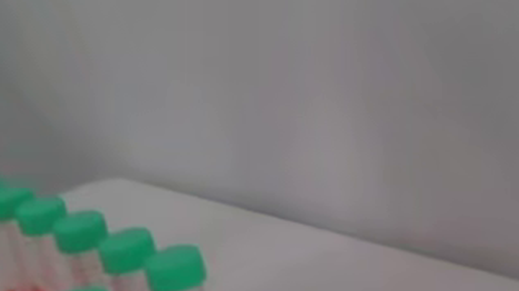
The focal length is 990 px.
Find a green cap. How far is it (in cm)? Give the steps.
Location: (174, 268)
Edge pixels: (147, 277), (204, 262)
Size in pixels = √((204 - 147)² + (277 - 262)²) = 59 px
Physical size ≈ 2.0 cm
Distance = focal length · physical size / size in pixels = 990 · 2.0 / 59 = 33.6 cm
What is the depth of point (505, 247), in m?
0.568
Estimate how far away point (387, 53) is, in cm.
57.3
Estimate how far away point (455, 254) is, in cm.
59.6
